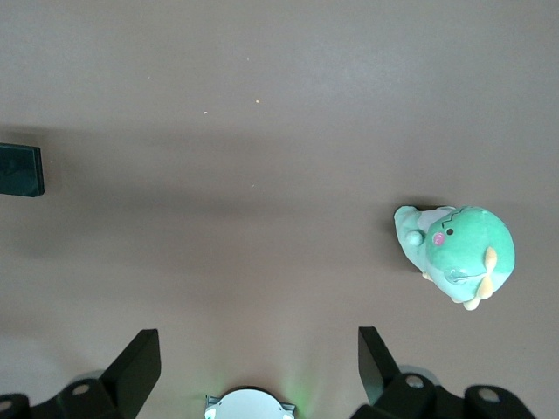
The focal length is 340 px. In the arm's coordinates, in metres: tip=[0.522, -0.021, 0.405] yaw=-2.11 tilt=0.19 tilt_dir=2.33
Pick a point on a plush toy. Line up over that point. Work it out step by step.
Plush toy: at (460, 248)
Spot straight below the gripper: (285, 173)
Offset right in the image ≈ 0.217 m
Offset up in the image ≈ -0.060 m
Image right, in the arm's axes = (cos(yaw), sin(yaw)) = (cos(-2.11), sin(-2.11)) = (-0.513, -0.858)
Image up, in the arm's axes = (-sin(yaw), cos(yaw)) = (0.858, -0.513)
Move = offset right × image right + offset up × image up = 0.217 × (-0.513, -0.858) + (-0.060) × (0.858, -0.513) = (-0.163, -0.155) m
Goal = tip + move = (0.522, -0.021) + (-0.163, -0.155) = (0.359, -0.176) m
Length of the move = √((-0.163)² + (-0.155)²) = 0.225 m
Lined up already (within 0.02 m)? 0.225 ≥ 0.02, so no
